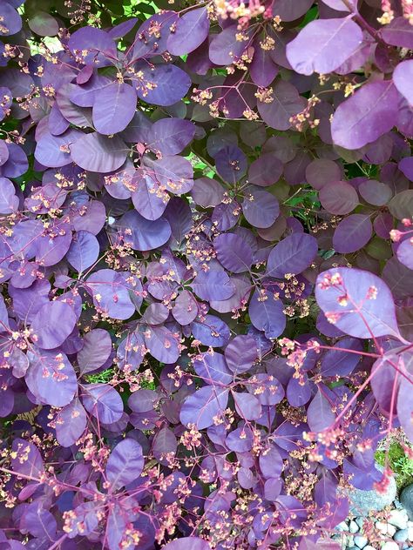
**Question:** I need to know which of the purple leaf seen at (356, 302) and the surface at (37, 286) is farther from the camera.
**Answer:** Of the purple leaf seen at (356, 302) and the surface at (37, 286), the one sitting further away is the surface at (37, 286).

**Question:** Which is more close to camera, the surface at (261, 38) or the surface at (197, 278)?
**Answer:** Of the surface at (261, 38) and the surface at (197, 278), nearest the camera position is the surface at (261, 38).

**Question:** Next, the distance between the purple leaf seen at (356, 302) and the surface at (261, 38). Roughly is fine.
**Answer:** The purple leaf seen at (356, 302) and the surface at (261, 38) are 8 inches apart.

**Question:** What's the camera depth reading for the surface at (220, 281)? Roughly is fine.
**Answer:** From the viewpoint of this photo, the surface at (220, 281) is 21 inches away.

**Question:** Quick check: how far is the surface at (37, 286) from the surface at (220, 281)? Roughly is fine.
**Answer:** In the real scene, the surface at (37, 286) and the surface at (220, 281) are separated by 6 inches, point to point.

